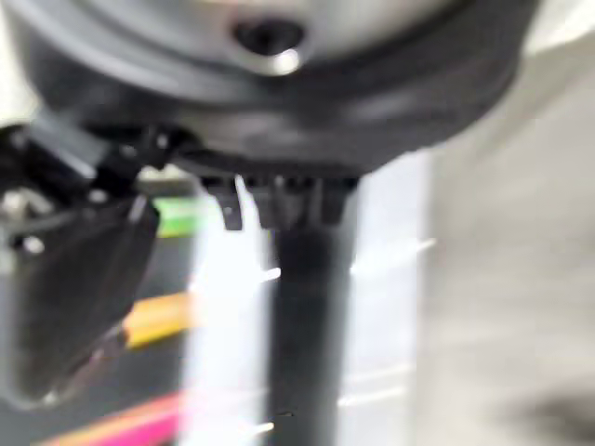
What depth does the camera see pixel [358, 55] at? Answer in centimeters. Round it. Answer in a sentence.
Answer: I'd estimate 4 cm.
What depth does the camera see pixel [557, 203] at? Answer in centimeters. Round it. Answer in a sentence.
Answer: I'd estimate 56 cm.
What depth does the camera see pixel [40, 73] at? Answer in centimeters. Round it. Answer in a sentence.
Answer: I'd estimate 4 cm.
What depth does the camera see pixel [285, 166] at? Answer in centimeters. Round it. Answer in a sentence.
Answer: I'd estimate 8 cm.
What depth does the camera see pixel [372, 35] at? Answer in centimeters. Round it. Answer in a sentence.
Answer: I'd estimate 4 cm.
